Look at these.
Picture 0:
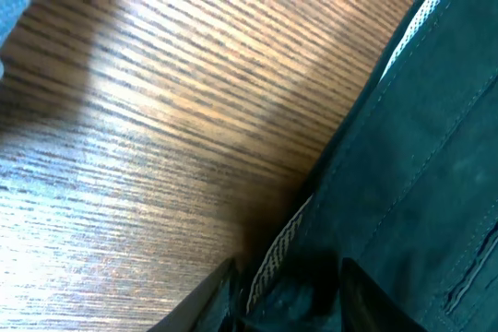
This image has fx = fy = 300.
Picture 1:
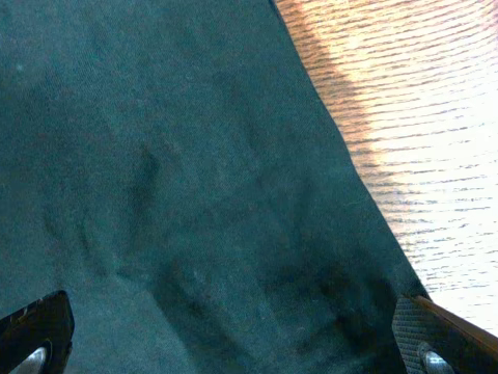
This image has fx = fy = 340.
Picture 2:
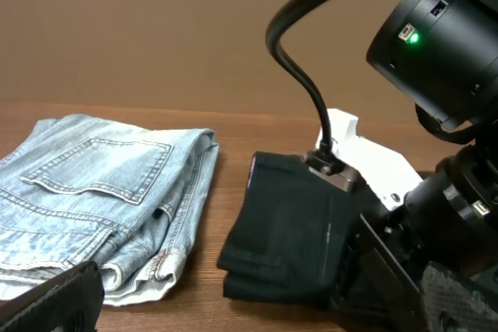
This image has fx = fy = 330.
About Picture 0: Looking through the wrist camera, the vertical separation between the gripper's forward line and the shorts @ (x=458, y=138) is 2.9 centimeters up.
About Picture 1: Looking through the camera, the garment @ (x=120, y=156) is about 12.4 centimeters away.
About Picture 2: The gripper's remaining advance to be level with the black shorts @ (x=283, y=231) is 19.7 centimeters.
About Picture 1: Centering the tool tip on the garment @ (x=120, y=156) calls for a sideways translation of 4.4 centimeters to the left.
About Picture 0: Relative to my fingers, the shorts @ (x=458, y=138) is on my right.
